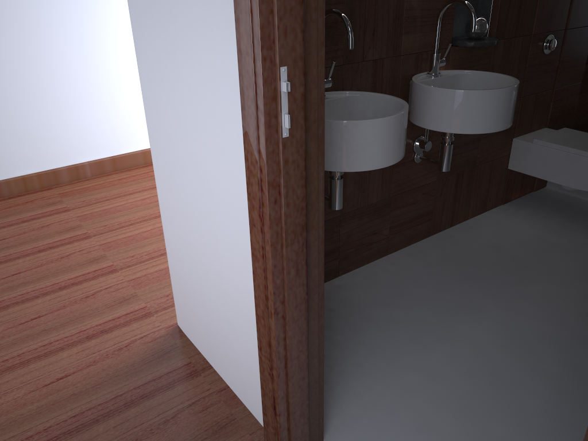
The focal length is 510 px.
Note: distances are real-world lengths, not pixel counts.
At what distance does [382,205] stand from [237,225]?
3.85ft

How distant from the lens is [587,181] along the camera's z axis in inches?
101

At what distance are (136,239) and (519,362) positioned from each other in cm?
192

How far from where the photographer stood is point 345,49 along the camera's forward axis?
191cm

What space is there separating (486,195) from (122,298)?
200 cm

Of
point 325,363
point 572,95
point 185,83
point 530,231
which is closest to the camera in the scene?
point 185,83

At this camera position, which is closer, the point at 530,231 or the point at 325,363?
the point at 325,363

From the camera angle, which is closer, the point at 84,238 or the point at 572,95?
the point at 84,238

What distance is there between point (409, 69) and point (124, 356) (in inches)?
64.0

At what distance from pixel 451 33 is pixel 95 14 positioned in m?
2.26

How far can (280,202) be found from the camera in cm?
109

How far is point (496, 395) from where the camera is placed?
1.69 metres

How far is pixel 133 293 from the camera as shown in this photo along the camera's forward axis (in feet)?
7.44

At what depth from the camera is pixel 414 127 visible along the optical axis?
2.30 m

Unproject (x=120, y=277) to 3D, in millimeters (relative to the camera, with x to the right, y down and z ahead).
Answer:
(-814, 266, 2394)

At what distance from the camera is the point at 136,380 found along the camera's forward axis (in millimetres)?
1786

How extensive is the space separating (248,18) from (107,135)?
2911 mm

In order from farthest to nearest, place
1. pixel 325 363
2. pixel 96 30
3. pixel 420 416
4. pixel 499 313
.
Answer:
pixel 96 30 > pixel 499 313 > pixel 325 363 > pixel 420 416

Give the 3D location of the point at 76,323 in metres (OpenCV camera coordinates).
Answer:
(-0.89, 0.42, 2.09)

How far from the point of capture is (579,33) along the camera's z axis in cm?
283

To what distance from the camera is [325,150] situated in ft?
5.28

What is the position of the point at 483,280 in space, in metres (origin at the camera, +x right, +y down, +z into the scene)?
(0.86, 0.27, 2.31)

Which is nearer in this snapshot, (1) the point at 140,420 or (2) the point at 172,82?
(2) the point at 172,82
